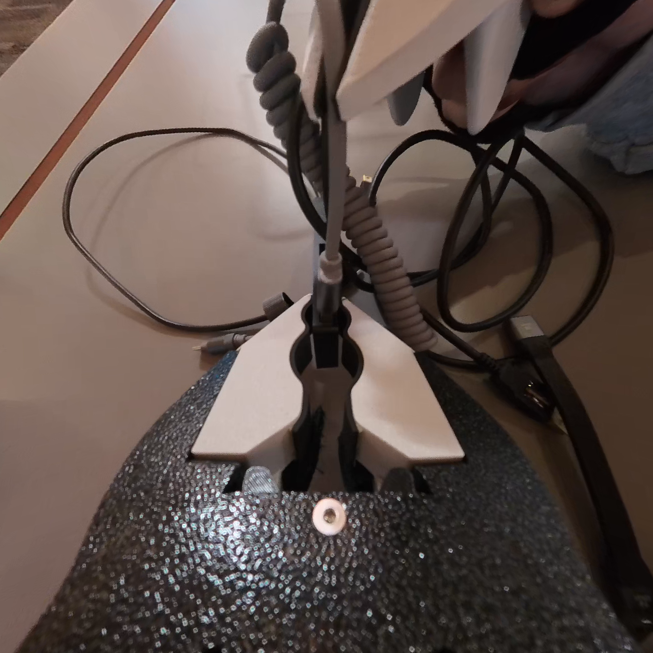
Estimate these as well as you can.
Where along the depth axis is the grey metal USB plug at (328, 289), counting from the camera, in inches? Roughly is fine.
4 inches
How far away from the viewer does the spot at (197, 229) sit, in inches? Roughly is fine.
8 inches
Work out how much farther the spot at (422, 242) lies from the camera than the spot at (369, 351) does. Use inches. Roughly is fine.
4 inches
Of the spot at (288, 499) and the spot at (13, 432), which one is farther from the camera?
the spot at (13, 432)
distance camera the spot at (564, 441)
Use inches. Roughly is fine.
5 inches
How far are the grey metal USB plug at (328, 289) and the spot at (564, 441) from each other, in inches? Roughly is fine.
6 inches
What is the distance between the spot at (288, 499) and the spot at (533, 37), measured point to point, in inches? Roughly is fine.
6 inches
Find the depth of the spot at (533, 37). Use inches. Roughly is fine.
3 inches
